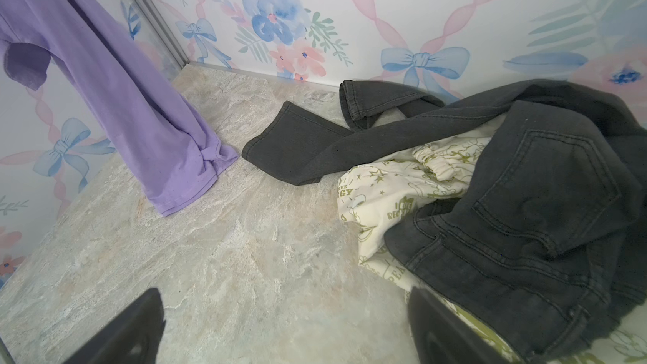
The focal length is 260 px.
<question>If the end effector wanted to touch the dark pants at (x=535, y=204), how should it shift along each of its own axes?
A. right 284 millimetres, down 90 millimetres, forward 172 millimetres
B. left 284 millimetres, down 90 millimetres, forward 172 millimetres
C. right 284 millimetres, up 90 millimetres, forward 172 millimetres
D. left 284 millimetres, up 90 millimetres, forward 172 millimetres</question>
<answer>A</answer>
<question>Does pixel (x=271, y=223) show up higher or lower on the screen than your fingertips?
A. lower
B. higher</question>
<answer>B</answer>
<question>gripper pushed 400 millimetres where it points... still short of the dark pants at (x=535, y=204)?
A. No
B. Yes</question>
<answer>A</answer>
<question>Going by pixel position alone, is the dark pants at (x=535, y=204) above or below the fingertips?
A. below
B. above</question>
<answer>B</answer>
